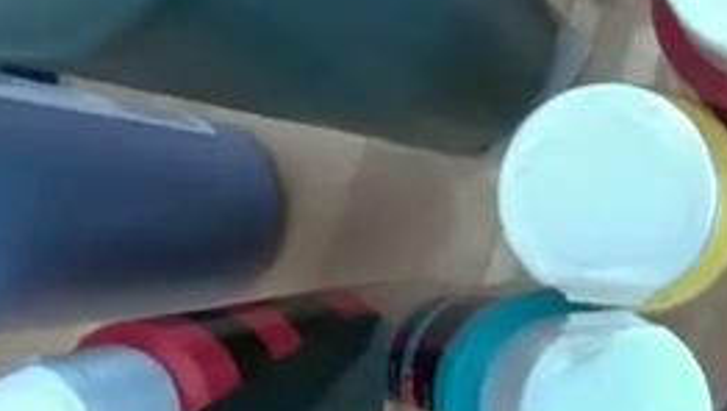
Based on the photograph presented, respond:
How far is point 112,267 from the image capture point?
182mm

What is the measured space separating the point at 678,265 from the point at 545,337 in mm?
24

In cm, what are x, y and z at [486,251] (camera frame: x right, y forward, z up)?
(3.0, 21.7, -1.1)

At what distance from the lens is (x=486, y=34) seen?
0.539ft

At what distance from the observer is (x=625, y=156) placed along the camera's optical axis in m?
0.104

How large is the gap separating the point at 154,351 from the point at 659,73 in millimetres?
124

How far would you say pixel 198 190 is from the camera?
8.03 inches

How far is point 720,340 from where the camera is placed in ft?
0.632

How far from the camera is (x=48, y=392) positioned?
5.52 inches

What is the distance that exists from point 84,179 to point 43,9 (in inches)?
3.21

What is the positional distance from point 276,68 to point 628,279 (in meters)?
0.053

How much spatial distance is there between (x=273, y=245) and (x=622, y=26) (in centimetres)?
10.3

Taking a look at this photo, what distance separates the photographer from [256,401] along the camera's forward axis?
0.081 meters

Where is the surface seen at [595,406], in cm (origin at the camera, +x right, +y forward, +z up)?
(3.0, 11.2, -2.6)

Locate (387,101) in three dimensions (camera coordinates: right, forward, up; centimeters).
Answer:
(0.4, 15.1, 1.7)

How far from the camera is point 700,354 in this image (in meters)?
0.194

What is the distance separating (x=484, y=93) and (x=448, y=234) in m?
0.053

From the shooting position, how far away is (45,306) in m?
0.174
